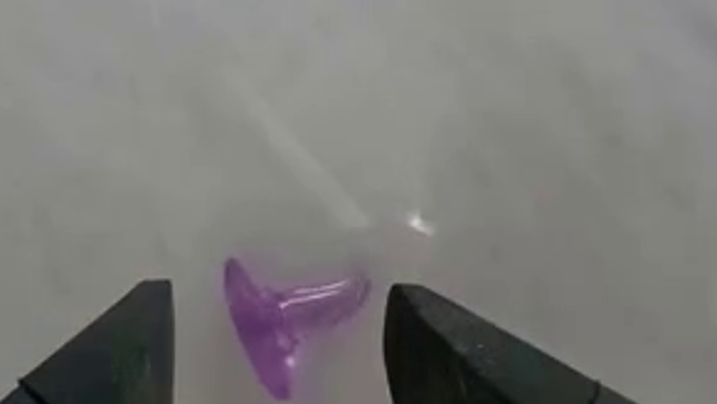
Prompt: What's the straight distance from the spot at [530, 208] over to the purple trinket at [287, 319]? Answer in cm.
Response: Around 4.3 cm.

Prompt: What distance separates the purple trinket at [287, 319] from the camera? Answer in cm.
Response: The camera is 13.7 cm from the purple trinket at [287, 319].

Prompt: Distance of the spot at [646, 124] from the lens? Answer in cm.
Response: The depth is 12.7 cm.

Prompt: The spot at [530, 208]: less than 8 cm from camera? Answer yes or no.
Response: no

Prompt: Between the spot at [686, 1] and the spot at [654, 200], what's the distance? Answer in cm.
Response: Around 3.0 cm, point to point.

